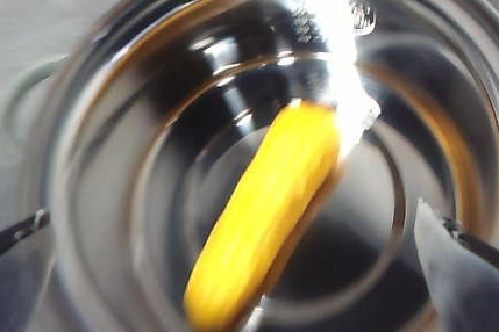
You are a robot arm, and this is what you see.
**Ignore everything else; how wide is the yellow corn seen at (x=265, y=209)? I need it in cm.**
I'd put it at 3.5 centimeters.

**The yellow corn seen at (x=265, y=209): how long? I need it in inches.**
It's 5.2 inches long.

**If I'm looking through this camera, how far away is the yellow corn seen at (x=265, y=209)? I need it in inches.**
10.3 inches or so.

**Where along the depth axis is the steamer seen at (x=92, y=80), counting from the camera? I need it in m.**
Its depth is about 0.292 meters.

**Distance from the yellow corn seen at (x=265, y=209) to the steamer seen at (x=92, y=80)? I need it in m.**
It's about 0.120 meters.

